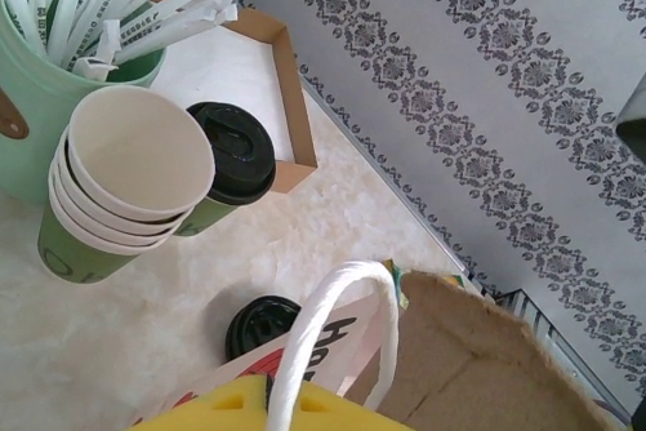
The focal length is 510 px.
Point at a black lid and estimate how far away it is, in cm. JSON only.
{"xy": [241, 143], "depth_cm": 39.6}
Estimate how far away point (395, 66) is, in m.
0.686
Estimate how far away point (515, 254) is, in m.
0.731
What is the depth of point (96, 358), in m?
0.382
